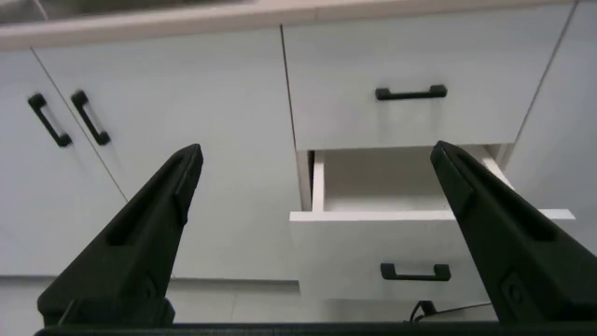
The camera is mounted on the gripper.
Point (396,277) nearer to the lens than point (553,283)? (yes/no)
Answer: No
What's the depth to point (67,207) (cm)? Tell me briefly.
Answer: Roughly 70.3 centimetres from the viewpoint.
How far do you reckon point (396,277) is from point (67,207) (cm)? Tell me briefly.
Answer: Somewhere around 72.2 centimetres.
Point (578,301) and point (288,174): which one is nearer to the camera? Tell me briefly.
Answer: Should be point (578,301).
how far between point (553,283) and point (422,109)
Use cm. Tell me briefly.
Answer: Just about 46.6 centimetres.
What's the distance from my viewpoint to point (185,161) (cm)? Tell me briefly.
Answer: About 11.7 centimetres from the camera.
Give me the depth of point (422,109). Use cm. Answer in a sentence.
Answer: The depth is 49.3 centimetres.
For the log: distance between point (185,161) and point (578,301) (cm)? Tell me briefly.
Answer: Estimated: 11.8 centimetres.
